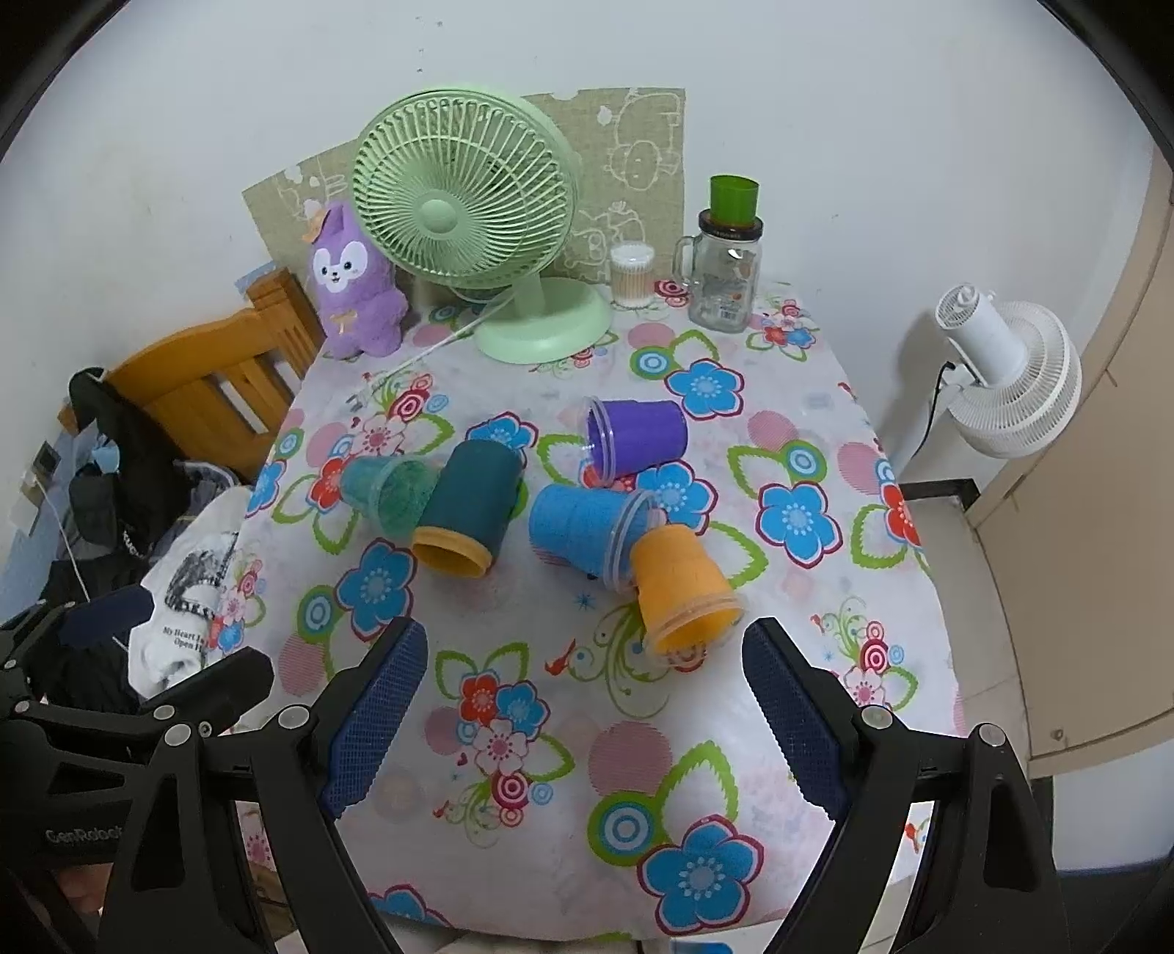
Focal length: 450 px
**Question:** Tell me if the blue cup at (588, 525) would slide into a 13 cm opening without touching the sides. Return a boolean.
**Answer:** True

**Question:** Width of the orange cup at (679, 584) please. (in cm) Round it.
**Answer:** 6

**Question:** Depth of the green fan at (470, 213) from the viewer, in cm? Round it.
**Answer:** 31

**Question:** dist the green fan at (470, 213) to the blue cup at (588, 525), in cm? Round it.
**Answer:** 27

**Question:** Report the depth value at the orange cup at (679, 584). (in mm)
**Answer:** 278

